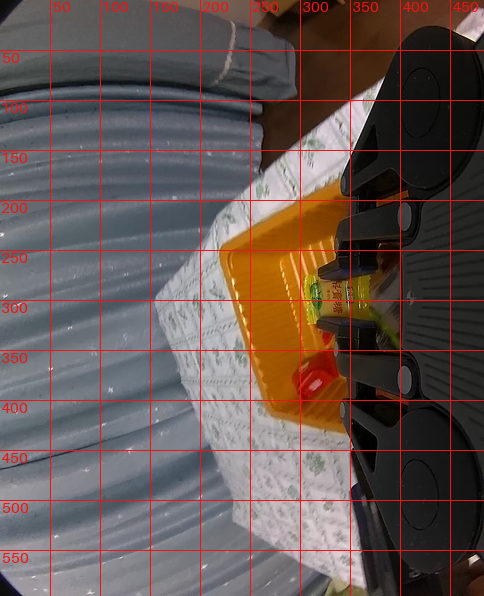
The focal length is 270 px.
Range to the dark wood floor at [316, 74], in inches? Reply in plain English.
It's 36.9 inches away.
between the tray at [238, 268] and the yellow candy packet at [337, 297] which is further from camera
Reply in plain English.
The tray lies farther out.
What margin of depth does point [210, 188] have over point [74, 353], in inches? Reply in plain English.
13.4 inches.
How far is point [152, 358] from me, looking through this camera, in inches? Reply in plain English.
It's roughly 30.3 inches from the lens.
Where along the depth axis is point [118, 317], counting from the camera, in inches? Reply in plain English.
About 27.5 inches from the camera.
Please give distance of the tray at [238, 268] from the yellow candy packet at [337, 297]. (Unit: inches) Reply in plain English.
Straight line: 7.7 inches.
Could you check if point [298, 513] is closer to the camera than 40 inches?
Yes.
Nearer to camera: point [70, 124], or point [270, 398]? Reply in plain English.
Should be point [270, 398].
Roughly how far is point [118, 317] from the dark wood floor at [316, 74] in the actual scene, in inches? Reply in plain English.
Somewhere around 50.0 inches.
